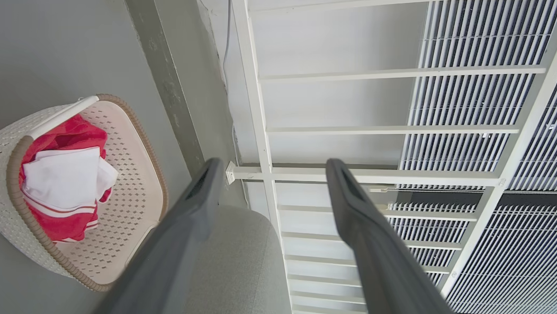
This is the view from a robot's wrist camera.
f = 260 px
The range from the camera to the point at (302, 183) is 1306 millimeters.
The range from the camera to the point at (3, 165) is 266 millimeters.
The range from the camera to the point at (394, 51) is 944 millimeters.
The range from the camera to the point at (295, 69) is 1034 millimeters.
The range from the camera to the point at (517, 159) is 850 millimeters.
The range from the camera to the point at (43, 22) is 398 millimeters.
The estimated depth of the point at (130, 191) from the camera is 532 millimeters.
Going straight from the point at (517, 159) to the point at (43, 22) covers 1290 millimeters.
